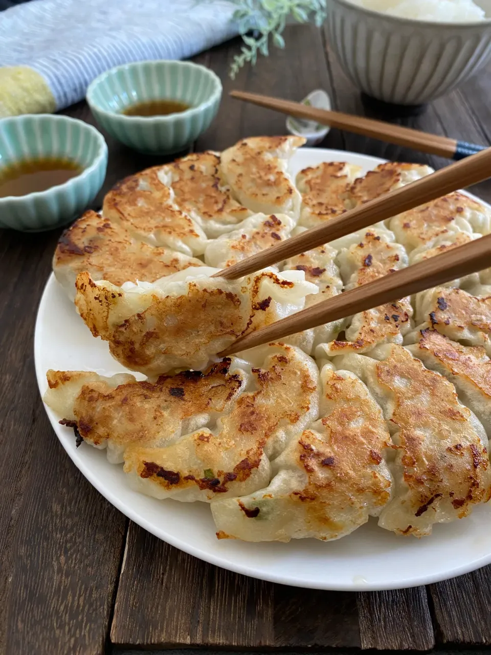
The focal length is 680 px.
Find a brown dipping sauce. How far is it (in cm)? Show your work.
Location: (156, 108)
Edges: (123, 110), (190, 105)
Span in the image = √((190 − 123)² + (110 − 105)²) = 67 px
Actual span ≈ 4.3 cm
Distance = focal length × actual span ÷ span in the image = 680 × 4.3 ÷ 67 = 43.6 cm
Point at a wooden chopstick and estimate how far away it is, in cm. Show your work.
Location: (367, 126)
Edges: (229, 93), (477, 152)
Span in the image = √((477 − 229)² + (152 − 93)²) = 255 px
Actual span ≈ 14.8 cm
Distance = focal length × actual span ÷ span in the image = 680 × 14.8 ÷ 255 = 39.5 cm
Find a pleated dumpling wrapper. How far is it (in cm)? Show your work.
Location: (185, 314)
Edges: (89, 326), (317, 290)
Span in the image = √((317 − 89)² + (326 − 290)²) = 231 px
Actual span ≈ 8.7 cm
Distance = focal length × actual span ÷ span in the image = 680 × 8.7 ÷ 231 = 25.6 cm
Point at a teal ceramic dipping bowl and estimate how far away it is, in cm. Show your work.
Location: (156, 89)
Edges: (90, 105), (219, 102)
Span in the image = √((219 − 90)² + (105 − 102)²) = 129 px
Actual span ≈ 8.0 cm
Distance = focal length × actual span ÷ span in the image = 680 × 8.0 ÷ 129 = 42.2 cm
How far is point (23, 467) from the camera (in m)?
0.279
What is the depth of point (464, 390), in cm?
25.3
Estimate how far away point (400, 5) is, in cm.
41.1
